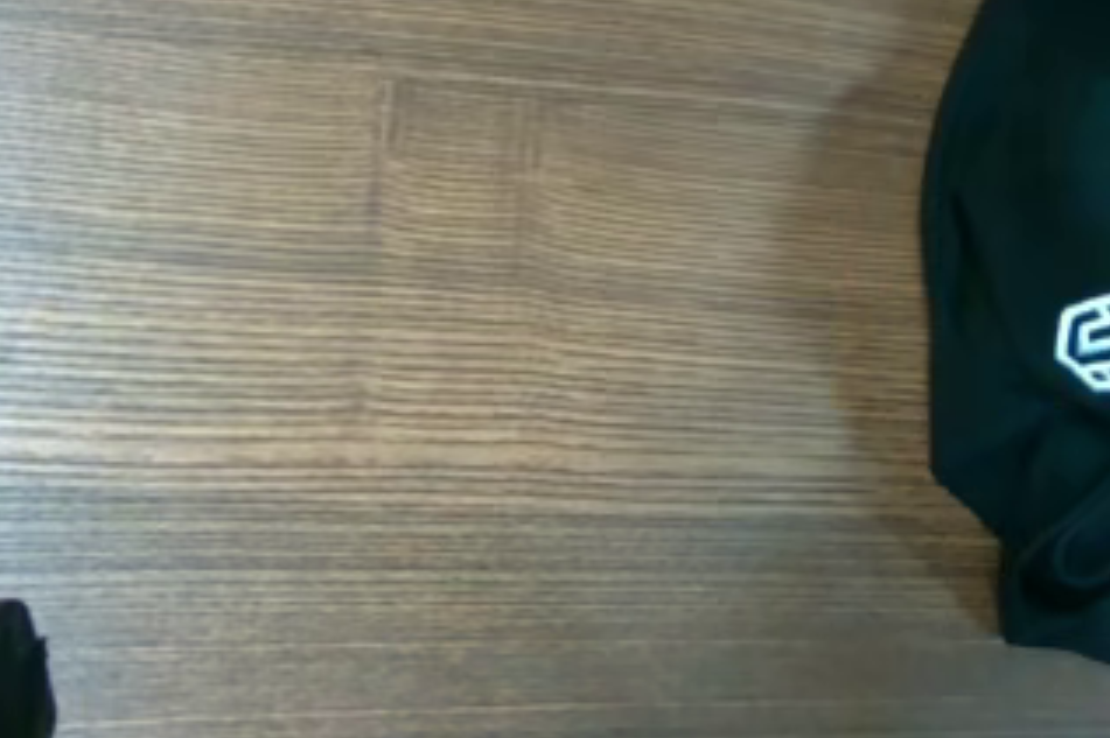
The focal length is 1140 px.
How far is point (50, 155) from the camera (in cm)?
25.2
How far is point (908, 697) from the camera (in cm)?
29.6
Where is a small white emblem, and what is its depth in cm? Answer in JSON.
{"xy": [1108, 337], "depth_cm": 27.3}
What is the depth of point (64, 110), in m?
0.254
